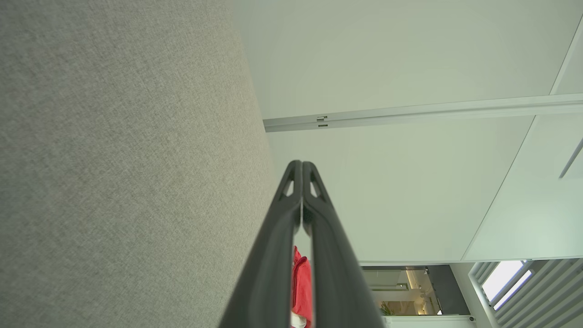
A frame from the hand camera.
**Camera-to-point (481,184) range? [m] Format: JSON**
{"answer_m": 0.91}

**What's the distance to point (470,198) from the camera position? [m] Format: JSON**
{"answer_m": 0.96}

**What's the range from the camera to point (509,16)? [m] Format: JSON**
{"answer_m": 0.55}

